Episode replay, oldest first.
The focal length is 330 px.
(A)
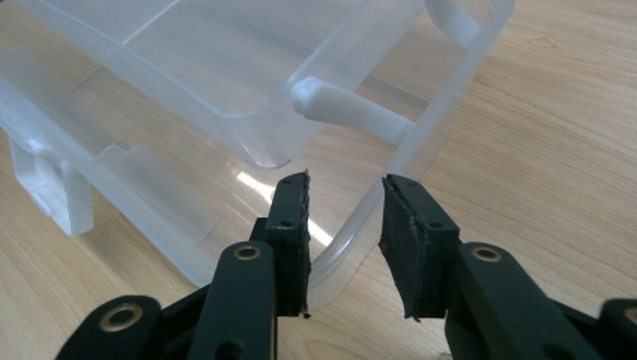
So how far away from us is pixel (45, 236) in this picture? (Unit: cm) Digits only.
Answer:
23.2
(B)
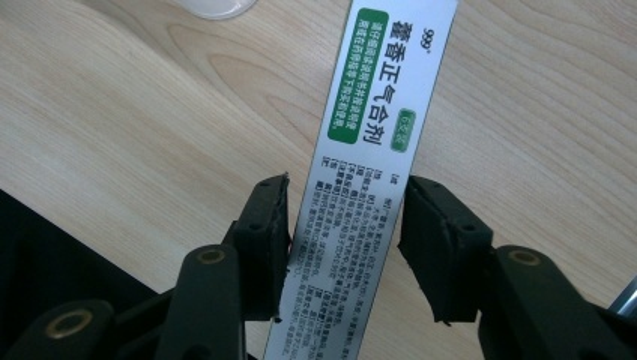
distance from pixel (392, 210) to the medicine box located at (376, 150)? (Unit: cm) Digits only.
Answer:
1.7
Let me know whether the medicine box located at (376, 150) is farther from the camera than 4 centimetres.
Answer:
yes
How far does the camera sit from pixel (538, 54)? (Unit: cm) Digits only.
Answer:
17.2
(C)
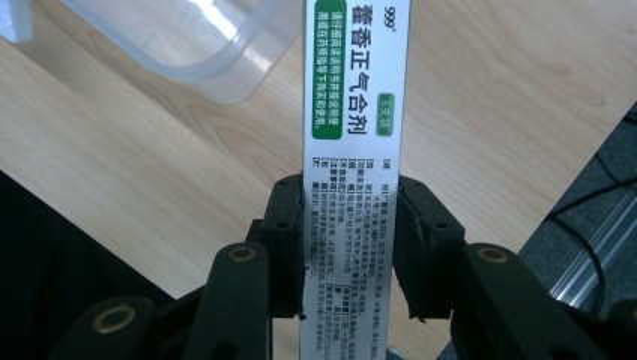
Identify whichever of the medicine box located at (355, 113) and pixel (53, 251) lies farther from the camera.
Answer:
pixel (53, 251)
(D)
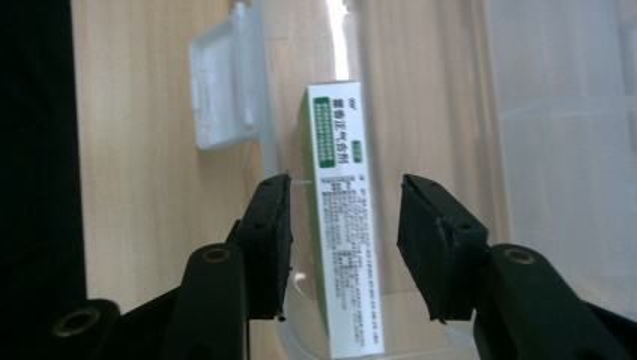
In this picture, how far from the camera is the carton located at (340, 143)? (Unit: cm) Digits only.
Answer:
16.5
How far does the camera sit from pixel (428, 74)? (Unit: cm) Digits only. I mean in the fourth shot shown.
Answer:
27.2
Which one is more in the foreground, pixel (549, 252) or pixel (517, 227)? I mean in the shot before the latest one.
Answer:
pixel (517, 227)
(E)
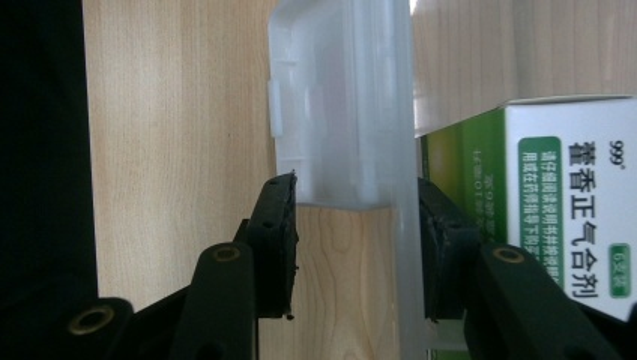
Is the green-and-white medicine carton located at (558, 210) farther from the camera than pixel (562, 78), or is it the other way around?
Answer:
pixel (562, 78)
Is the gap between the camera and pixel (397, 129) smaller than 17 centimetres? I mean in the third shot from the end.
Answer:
yes
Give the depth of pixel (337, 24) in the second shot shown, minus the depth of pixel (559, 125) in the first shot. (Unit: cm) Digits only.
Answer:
-4.5
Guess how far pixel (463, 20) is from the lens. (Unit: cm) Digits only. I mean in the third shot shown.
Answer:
27.2
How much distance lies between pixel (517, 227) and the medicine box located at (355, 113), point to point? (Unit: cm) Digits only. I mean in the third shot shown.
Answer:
25.4
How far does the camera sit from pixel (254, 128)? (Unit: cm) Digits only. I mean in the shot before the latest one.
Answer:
16.4
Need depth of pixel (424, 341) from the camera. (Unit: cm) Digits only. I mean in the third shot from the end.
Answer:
27.5
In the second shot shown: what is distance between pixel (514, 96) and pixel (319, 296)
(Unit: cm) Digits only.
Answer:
15.5
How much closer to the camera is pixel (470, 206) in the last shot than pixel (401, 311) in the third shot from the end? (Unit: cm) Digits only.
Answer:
19.6
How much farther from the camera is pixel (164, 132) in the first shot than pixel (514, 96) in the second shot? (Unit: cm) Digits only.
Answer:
8.9
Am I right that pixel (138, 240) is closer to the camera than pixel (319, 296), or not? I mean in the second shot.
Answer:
no
